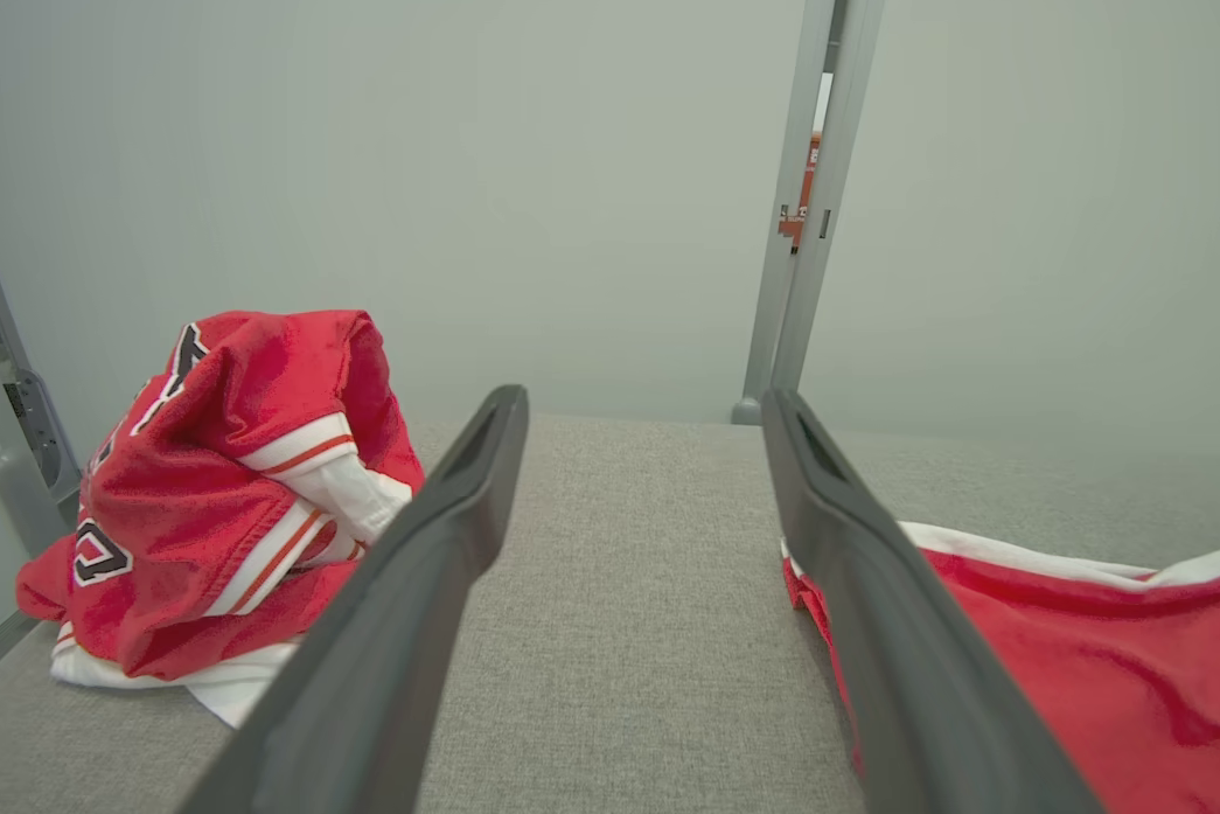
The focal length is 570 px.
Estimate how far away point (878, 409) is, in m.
0.797
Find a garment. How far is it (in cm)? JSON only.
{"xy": [256, 477], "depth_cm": 23.5}
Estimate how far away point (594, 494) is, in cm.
36.5
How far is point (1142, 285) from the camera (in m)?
0.720
